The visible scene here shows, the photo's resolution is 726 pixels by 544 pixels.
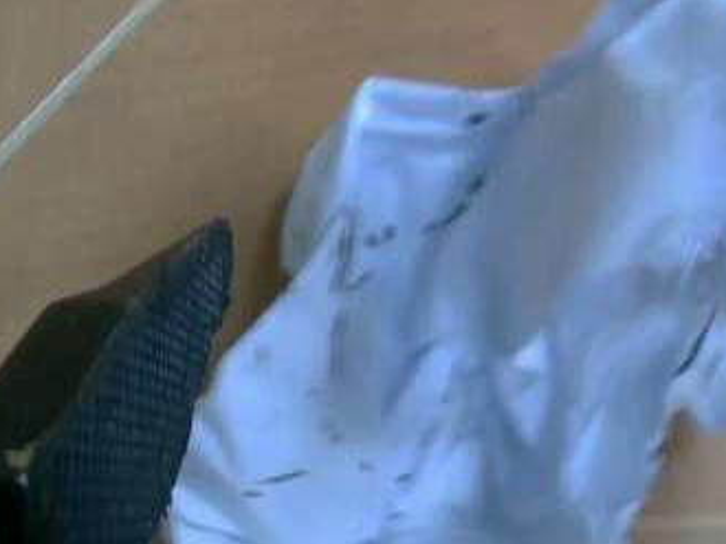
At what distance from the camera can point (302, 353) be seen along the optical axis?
162 millimetres

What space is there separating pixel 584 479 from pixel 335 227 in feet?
0.222

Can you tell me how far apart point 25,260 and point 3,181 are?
0.018 metres

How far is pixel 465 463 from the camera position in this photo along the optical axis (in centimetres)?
16.3

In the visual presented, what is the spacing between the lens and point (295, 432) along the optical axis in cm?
16.2

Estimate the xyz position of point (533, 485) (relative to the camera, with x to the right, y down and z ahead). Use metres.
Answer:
(0.038, 0.035, 0.152)

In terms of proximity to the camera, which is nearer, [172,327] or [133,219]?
[172,327]

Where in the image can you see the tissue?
(513, 338)

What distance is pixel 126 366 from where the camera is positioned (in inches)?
3.55

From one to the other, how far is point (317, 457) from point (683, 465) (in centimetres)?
8.9

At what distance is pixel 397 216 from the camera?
6.55 inches

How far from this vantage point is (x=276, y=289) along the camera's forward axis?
184 millimetres

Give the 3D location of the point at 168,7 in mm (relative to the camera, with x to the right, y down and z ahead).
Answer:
(-53, -55, 202)

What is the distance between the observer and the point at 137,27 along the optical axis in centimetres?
20.2

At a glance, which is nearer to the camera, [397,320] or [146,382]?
[146,382]

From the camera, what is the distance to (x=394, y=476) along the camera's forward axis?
0.164 metres

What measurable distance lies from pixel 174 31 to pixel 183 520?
9.9cm
